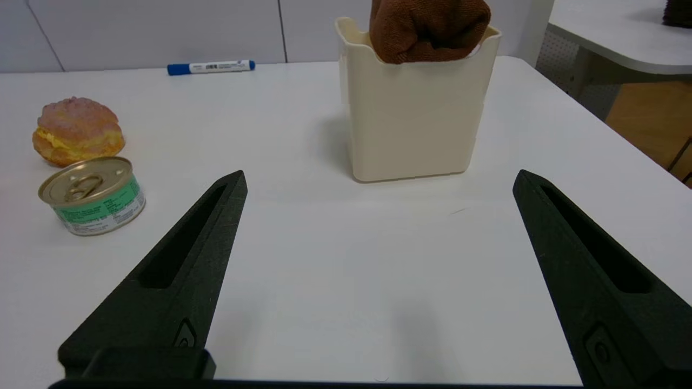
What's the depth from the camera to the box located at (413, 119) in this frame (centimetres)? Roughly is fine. Roughly 28 cm.
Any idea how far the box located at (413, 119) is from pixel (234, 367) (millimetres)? Roughly 213 mm.
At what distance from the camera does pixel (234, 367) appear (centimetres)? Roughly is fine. Roughly 19 cm.
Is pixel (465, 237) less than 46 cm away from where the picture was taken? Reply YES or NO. YES.
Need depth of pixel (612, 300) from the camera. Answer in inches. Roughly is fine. Roughly 3 in.
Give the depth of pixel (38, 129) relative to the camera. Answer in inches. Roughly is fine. Roughly 14 in.
